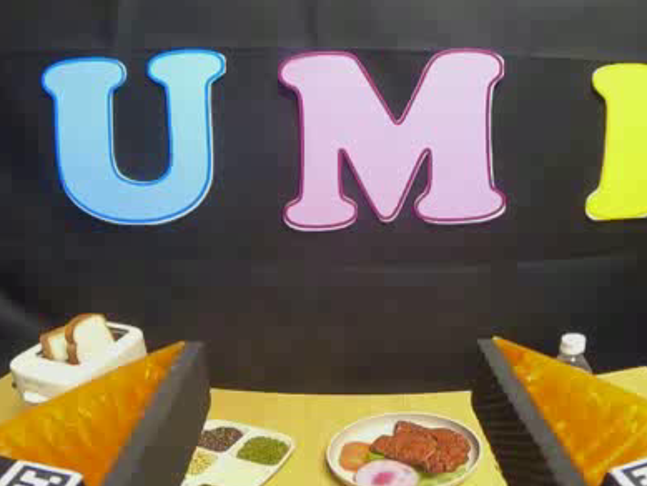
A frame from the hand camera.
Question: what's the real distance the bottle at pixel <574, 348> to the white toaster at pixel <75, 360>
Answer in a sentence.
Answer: The segment joining the bottle at pixel <574, 348> and the white toaster at pixel <75, 360> has a length of 66.2 centimeters.

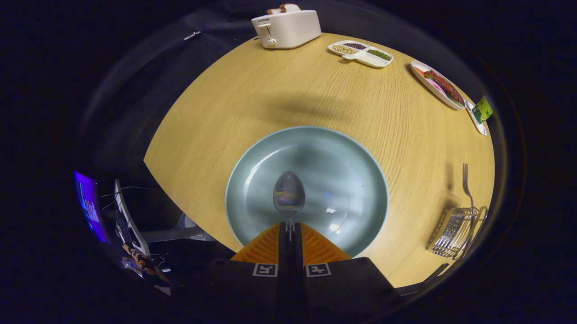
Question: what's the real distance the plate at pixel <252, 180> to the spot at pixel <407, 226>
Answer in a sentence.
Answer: The segment joining the plate at pixel <252, 180> and the spot at pixel <407, 226> has a length of 24.1 centimeters.

